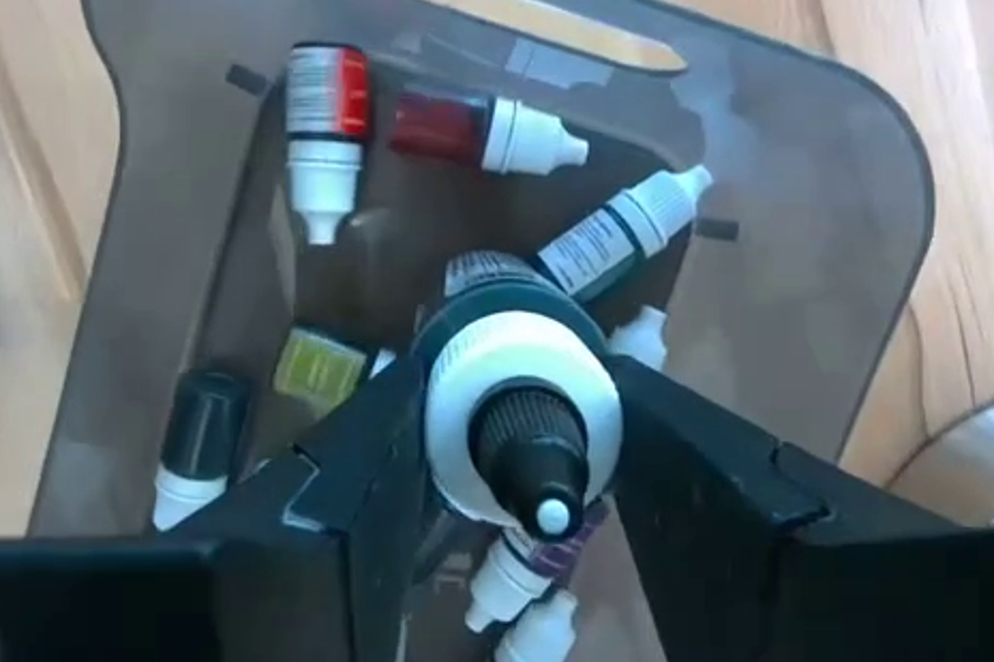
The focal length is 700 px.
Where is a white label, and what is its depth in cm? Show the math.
Location: (590, 249)
Endpoints: (572, 229), (603, 276)
Size in pixels = sqrt((603 - 572)^2 + (276 - 229)^2) = 56 px
Real size ≈ 1.3 cm
Distance = focal length * real size / size in pixels = 700 * 1.3 / 56 = 16.2 cm
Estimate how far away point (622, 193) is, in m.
0.174
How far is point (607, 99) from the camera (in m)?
0.186
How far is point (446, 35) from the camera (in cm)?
18.3
